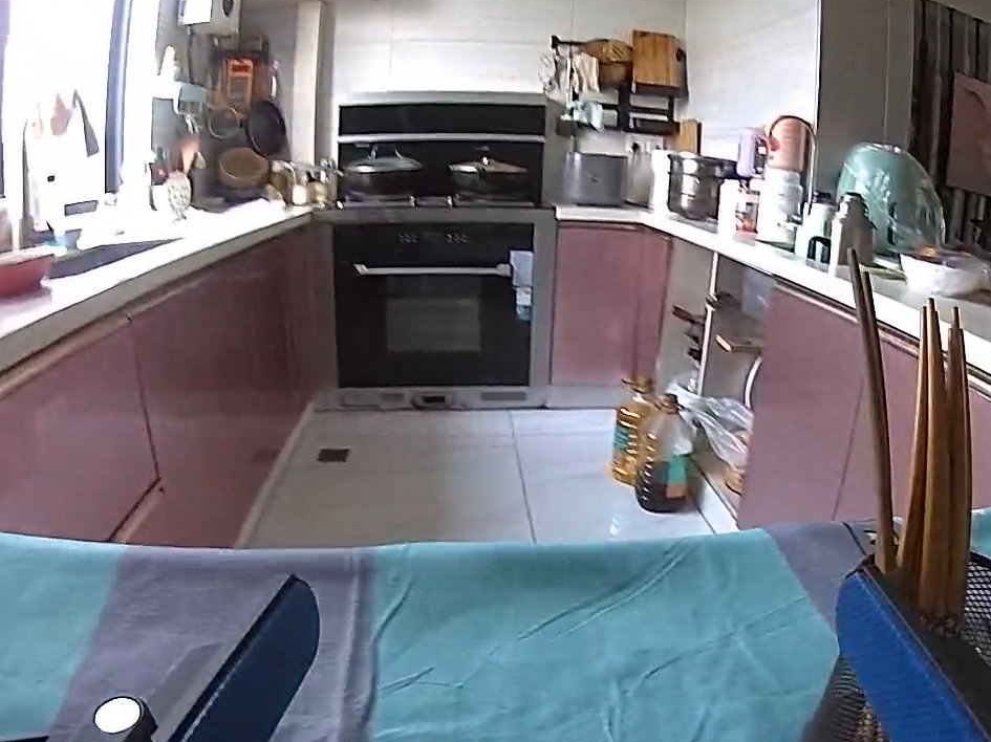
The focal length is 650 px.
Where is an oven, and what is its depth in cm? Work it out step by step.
Location: (445, 295)
Edge pixels: (336, 306), (550, 308)
Span in the image = √((550 − 336)² + (308 − 306)²) = 214 px
Real span ≈ 77.3 cm
Distance from the camera = focal length × real span ÷ span in the image = 650 × 77.3 ÷ 214 = 234.8 cm
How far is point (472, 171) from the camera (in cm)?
223.3
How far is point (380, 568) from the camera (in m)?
0.348
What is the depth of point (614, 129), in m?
2.592
